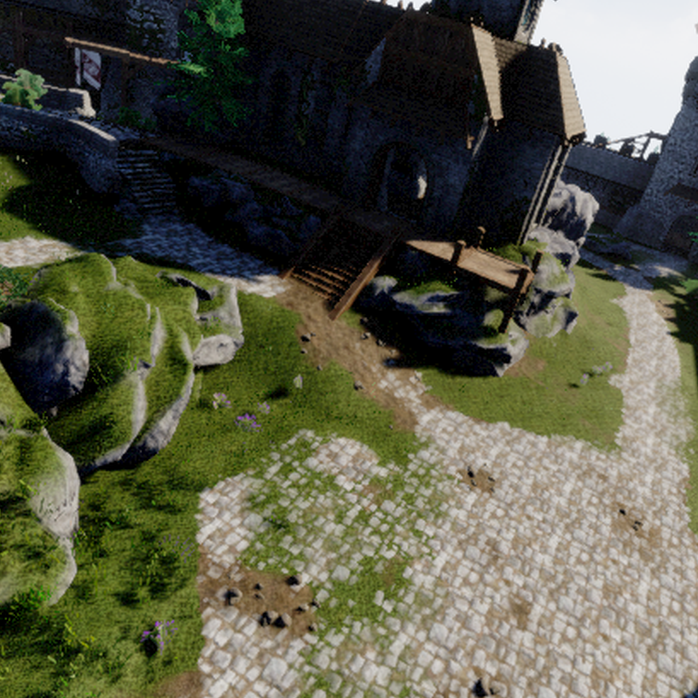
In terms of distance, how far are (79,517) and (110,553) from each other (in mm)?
1404

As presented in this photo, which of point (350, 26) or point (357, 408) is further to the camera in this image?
point (350, 26)

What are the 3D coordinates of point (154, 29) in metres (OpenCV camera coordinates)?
(-15.03, -25.04, 43.52)

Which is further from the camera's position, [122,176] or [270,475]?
[122,176]

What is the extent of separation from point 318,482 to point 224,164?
18.5 metres

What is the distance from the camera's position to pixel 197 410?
1839cm

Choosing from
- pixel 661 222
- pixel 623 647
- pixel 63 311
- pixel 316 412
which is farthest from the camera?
pixel 661 222

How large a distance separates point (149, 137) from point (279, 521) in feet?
74.6

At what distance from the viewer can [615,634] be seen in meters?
14.2

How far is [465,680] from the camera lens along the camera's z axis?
1259 centimetres

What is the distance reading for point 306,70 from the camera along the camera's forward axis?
95.8 feet

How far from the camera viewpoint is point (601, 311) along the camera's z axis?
3288 centimetres

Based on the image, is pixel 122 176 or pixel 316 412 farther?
pixel 122 176

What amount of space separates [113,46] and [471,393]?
129ft

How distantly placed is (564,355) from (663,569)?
12494 mm

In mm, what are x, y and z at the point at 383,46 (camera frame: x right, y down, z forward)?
(1579, -13613, 23907)

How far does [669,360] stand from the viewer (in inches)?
1154

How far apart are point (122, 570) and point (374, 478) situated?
23.7ft

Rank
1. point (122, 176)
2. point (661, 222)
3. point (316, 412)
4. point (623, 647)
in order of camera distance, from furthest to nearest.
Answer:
point (661, 222) > point (122, 176) > point (316, 412) > point (623, 647)

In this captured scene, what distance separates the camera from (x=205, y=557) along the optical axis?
46.4 feet

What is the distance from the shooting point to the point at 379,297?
22913mm

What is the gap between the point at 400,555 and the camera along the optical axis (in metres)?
15.1

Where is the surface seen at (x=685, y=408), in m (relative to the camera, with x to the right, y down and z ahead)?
(16.35, 2.91, 25.04)
